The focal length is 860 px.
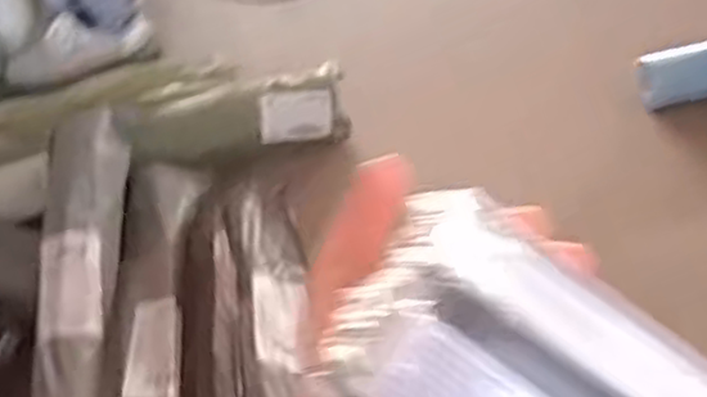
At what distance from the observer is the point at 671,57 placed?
133.0 cm

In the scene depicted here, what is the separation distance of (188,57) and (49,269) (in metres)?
0.806

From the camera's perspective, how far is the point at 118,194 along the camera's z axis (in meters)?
1.070

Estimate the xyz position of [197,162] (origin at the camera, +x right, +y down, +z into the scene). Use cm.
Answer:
(-22.0, -5.0, 120.0)

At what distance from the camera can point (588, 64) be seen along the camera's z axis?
1876 mm

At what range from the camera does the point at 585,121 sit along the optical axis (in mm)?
1704

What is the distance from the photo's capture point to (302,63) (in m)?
1.797

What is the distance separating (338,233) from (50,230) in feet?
2.601

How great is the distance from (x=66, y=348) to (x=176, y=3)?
35.68 inches

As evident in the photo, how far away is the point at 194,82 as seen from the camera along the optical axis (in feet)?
4.182

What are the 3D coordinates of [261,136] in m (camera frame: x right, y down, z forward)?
(-0.132, -0.088, 1.219)

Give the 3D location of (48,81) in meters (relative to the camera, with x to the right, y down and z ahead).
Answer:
(-0.518, -0.198, 1.440)

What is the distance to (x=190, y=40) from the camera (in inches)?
66.22

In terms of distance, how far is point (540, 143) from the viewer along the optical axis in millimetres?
1724

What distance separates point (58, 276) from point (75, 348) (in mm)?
86

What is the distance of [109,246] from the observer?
101.9 cm
